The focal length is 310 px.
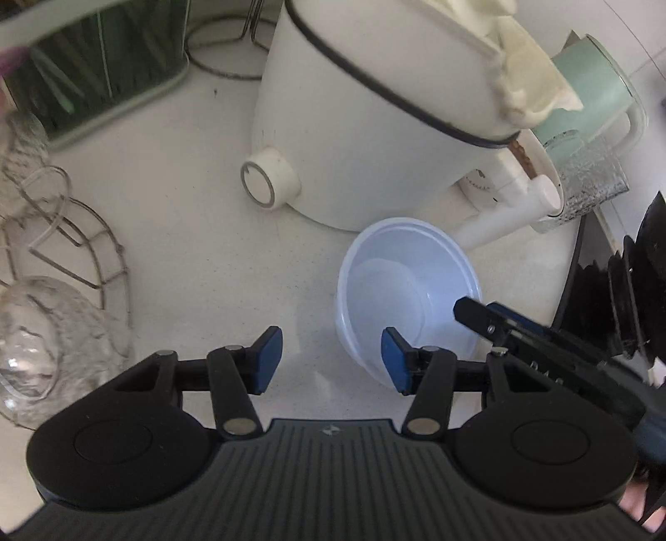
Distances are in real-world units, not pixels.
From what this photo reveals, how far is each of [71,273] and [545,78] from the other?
0.337 m

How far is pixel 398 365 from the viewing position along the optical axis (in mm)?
117

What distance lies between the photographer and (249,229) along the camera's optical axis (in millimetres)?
217

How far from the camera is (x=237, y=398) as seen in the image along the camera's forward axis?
0.070m

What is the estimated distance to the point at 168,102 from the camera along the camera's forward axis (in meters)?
0.224

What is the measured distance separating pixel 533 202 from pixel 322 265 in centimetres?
15.3

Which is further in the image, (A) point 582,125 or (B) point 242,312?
(A) point 582,125

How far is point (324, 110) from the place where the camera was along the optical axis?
14.4 centimetres

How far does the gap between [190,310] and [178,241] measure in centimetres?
4.8

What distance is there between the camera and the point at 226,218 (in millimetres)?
213

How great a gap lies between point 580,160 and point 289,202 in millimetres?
349

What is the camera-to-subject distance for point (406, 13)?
0.278ft

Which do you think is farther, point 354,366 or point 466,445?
point 354,366

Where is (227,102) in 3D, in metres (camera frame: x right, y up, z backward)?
(-0.095, 0.143, -0.246)

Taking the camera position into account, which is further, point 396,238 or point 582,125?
point 582,125

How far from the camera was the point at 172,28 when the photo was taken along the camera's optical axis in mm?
174

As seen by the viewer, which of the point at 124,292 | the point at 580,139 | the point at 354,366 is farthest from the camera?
the point at 580,139

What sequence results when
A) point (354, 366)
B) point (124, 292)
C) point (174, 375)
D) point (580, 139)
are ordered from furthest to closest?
point (580, 139) > point (354, 366) > point (124, 292) > point (174, 375)

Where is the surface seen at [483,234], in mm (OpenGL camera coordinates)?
(111, 20, -212)

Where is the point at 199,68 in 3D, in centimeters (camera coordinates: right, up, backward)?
(-13.3, 19.2, -24.7)

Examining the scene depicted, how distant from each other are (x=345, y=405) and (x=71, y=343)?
173 millimetres

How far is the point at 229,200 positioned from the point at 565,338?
261 millimetres

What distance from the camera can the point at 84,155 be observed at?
0.180 m
